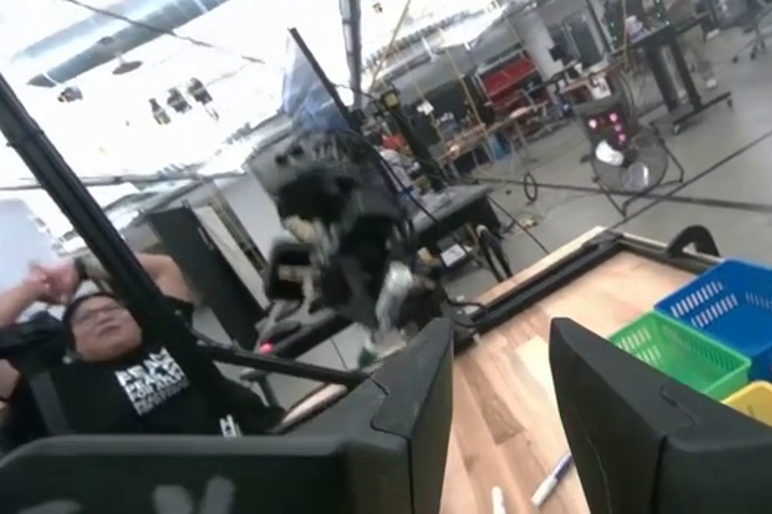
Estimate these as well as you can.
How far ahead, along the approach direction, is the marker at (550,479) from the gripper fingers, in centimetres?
around 26.0 centimetres
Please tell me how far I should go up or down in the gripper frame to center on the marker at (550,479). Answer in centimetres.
down by 31.4 centimetres
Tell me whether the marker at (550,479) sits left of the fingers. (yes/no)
no
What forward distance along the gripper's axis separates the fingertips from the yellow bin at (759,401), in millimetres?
around 213 millimetres
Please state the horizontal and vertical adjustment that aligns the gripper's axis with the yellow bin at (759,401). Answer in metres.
right by 0.229 metres, then down by 0.186 metres
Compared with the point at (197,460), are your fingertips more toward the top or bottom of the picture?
top
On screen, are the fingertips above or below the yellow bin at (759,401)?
above
